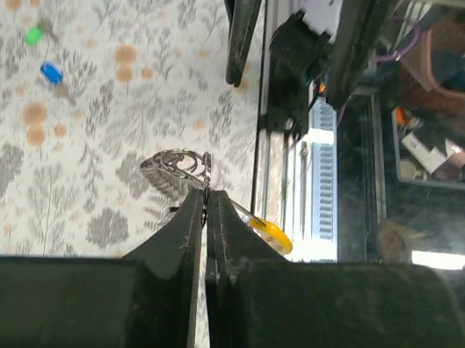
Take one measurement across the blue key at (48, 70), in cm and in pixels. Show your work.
Actual span ≈ 4.4 cm
Edge pixels: (42, 64), (60, 82)
Span in the image = sqrt((60 - 42)^2 + (82 - 64)^2) = 25 px
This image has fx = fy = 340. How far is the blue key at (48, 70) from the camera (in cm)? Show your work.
Depth = focal length * actual span / span in the image = 340 * 4.4 / 25 = 59.8 cm
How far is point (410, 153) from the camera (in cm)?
57.4
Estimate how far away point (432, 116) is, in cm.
60.2
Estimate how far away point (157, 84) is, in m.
0.589
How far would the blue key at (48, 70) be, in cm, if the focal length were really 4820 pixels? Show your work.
Depth = focal length * actual span / span in the image = 4820 * 4.4 / 25 = 848.3 cm
